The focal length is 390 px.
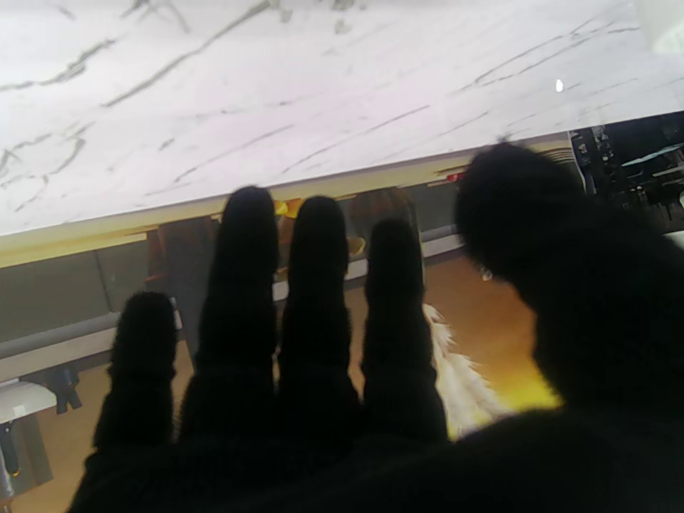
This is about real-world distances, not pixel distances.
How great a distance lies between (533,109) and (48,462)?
0.643 m

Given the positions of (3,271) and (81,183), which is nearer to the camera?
(81,183)

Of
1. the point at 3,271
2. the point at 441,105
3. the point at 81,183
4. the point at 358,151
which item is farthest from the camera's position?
the point at 3,271

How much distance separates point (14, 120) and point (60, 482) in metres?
0.488

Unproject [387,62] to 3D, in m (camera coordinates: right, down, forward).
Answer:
(0.022, -0.095, 0.192)

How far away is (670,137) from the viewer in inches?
93.71

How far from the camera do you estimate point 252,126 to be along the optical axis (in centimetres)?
22.0

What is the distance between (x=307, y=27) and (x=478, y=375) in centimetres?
70.0

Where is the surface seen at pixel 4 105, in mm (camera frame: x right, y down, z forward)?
(-133, -60, 143)

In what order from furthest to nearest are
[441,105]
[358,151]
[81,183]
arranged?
1. [358,151]
2. [441,105]
3. [81,183]

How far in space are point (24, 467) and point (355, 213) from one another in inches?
21.84

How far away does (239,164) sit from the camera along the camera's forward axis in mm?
273

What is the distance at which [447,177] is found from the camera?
731 mm

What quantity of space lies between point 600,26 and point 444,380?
1.918ft

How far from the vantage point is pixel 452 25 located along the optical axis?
6.91 inches

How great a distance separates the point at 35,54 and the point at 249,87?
0.274 ft

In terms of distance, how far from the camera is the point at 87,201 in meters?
0.266

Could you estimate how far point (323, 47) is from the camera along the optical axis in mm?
165

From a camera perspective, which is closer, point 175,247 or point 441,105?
point 441,105

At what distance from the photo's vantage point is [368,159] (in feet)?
1.126

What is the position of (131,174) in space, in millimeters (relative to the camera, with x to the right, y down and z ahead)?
(-136, -53, 242)

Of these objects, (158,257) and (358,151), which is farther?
(158,257)

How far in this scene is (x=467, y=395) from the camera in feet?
2.309
